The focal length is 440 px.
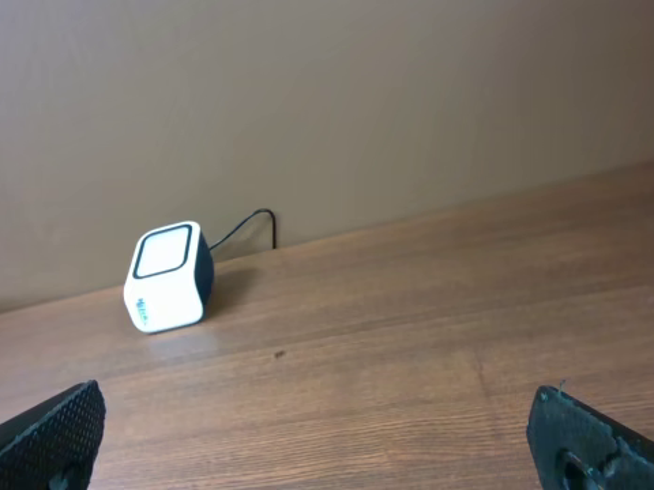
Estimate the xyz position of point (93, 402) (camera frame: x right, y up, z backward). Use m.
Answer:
(-0.048, -0.033, -0.090)

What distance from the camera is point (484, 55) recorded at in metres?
0.539

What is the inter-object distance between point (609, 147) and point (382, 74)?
0.317 metres

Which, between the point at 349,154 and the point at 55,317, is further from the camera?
the point at 55,317

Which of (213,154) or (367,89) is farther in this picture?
(213,154)

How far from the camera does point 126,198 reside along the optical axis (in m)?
0.628

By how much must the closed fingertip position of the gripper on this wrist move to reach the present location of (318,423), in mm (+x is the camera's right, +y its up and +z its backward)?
(-4, -102, -241)

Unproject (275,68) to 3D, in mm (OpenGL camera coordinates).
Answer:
(-64, 221, -549)

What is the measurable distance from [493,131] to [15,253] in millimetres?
726

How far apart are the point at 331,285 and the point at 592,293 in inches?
10.19

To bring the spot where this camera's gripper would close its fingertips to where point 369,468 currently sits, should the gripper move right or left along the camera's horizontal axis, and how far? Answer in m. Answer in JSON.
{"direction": "right", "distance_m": 0.031}

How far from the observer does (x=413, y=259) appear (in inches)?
20.45

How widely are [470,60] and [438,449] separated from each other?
45.1cm

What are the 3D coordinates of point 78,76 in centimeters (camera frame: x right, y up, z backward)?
(-32.0, 21.7, -55.6)

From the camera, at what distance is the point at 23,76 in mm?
557

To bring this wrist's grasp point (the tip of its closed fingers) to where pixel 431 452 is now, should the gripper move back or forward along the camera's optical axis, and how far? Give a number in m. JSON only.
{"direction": "forward", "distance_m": 0.195}

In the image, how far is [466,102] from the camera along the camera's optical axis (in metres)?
0.564

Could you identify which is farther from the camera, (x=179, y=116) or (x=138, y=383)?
(x=179, y=116)

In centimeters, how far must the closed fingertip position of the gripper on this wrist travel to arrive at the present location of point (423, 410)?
25.4

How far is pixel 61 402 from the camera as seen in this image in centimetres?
7.9

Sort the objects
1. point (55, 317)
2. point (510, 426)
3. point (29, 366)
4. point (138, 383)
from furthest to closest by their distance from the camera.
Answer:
point (55, 317) > point (29, 366) > point (138, 383) > point (510, 426)

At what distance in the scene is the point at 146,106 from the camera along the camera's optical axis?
57.2 centimetres

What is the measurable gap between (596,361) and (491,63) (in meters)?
0.378

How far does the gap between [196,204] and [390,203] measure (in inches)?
10.85

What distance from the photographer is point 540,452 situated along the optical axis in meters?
0.091

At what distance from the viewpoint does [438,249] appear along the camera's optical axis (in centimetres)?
52.4

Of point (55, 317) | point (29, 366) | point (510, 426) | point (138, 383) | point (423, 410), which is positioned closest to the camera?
point (510, 426)
